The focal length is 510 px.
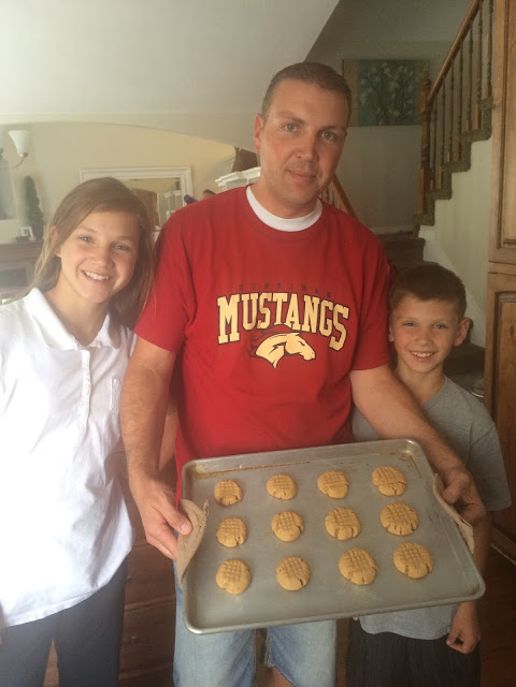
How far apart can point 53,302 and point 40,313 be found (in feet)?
0.30

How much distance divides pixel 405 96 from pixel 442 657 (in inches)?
238

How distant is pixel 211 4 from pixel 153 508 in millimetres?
3835

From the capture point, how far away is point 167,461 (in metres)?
1.43

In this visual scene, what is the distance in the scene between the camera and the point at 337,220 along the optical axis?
1315 mm

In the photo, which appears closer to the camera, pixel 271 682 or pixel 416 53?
pixel 271 682

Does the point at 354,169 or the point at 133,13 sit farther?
the point at 354,169

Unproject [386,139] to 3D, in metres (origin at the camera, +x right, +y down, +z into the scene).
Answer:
(1.51, -2.40, 5.92)

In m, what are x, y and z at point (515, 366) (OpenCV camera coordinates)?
(1.05, 0.09, 2.06)

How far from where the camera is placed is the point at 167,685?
5.82 ft

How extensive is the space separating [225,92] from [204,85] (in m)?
0.21

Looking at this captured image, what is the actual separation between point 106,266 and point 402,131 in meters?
5.76

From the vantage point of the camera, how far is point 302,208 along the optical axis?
1245 millimetres

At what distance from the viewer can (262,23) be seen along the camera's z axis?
3.88 metres

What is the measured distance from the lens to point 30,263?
287 inches

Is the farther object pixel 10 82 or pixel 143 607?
pixel 10 82

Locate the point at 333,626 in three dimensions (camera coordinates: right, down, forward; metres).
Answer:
(0.18, 0.67, 1.19)

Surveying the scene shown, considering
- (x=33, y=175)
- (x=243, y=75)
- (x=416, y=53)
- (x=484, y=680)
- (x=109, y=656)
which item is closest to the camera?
(x=109, y=656)

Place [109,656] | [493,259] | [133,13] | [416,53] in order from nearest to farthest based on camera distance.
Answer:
[109,656], [493,259], [133,13], [416,53]

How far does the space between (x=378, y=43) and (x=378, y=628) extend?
616 cm

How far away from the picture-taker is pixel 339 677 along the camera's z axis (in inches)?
70.5

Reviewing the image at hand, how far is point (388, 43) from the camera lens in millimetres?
5746

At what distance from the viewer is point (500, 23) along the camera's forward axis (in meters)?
1.93
